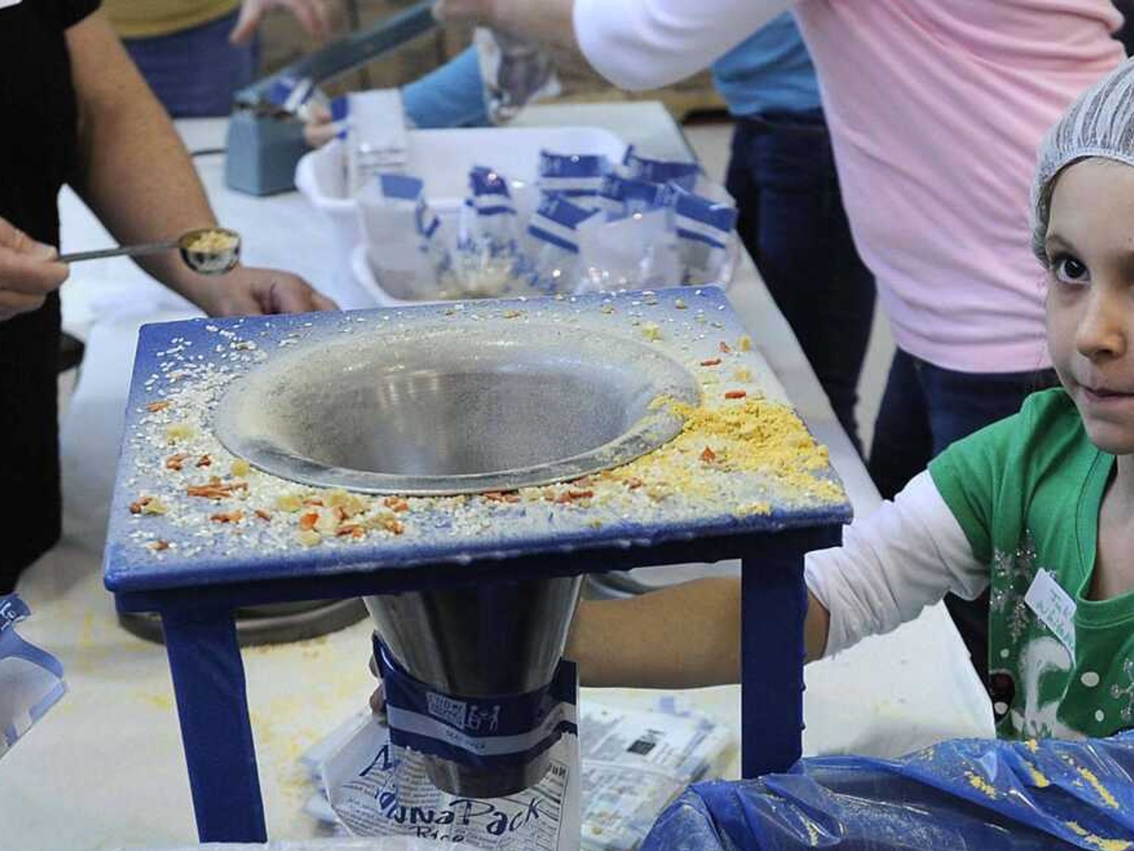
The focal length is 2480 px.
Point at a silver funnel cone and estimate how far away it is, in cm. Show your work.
Location: (463, 450)
Endpoints: (418, 329), (541, 772)
Size in pixels = √((541 - 418)² + (772 - 329)²) = 460 px
Physical size ≈ 23.6 cm
Distance = focal length · physical size / size in pixels = 2480 · 23.6 / 460 = 127.2 cm
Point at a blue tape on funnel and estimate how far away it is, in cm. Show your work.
Location: (475, 716)
Endpoints: (386, 706), (576, 729)
Size in pixels = √((576 - 386)² + (729 - 706)²) = 191 px
Physical size ≈ 9.5 cm
Distance = focal length · physical size / size in pixels = 2480 · 9.5 / 191 = 123.4 cm
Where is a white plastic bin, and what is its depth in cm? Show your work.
Location: (446, 166)
Endpoints: (306, 195), (616, 137)
Size in pixels = √((616 - 306)² + (195 - 137)²) = 315 px
Physical size ≈ 28.6 cm
Distance = focal length · physical size / size in pixels = 2480 · 28.6 / 315 = 225.2 cm
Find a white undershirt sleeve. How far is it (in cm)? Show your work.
Location: (893, 565)
Endpoints: (827, 609), (959, 522)
Size in pixels = √((959 - 827)² + (609 - 522)²) = 158 px
Physical size ≈ 9.5 cm
Distance = focal length · physical size / size in pixels = 2480 · 9.5 / 158 = 149.1 cm
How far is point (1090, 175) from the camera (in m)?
1.314
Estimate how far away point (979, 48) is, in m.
1.685
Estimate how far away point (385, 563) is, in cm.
110.0
